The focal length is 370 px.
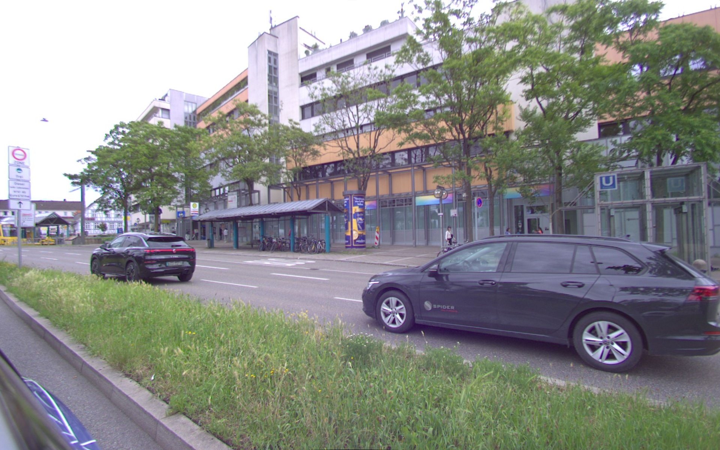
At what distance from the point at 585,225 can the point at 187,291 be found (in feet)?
81.7

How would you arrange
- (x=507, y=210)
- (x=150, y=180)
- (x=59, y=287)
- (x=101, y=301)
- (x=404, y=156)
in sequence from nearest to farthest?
(x=101, y=301) < (x=59, y=287) < (x=507, y=210) < (x=404, y=156) < (x=150, y=180)

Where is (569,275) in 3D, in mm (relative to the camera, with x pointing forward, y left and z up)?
(4250, -2446, -573)

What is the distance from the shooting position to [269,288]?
1079cm

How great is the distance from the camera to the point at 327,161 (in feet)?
125

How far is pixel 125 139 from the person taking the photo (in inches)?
1428

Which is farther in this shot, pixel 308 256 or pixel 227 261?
pixel 308 256

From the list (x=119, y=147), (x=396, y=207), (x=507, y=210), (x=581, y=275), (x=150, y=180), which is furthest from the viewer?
(x=119, y=147)

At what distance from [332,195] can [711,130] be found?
28.7 m

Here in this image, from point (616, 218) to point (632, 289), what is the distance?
10.9 m

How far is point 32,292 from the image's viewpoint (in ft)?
24.6

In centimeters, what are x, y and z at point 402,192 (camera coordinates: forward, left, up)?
(3302, -423, 264)

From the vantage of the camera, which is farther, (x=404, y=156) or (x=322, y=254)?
(x=404, y=156)

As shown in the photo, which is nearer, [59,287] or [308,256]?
[59,287]

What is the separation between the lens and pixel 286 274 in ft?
50.7

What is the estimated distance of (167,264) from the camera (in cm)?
1020

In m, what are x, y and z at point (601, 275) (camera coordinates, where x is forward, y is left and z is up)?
(4.07, -2.69, -0.54)

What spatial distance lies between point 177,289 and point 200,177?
106 feet

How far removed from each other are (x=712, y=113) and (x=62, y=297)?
61.6 feet

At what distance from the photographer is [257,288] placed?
10664mm

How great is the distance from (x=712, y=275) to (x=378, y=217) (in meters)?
27.9

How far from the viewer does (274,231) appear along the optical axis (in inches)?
1386

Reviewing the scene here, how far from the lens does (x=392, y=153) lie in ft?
112
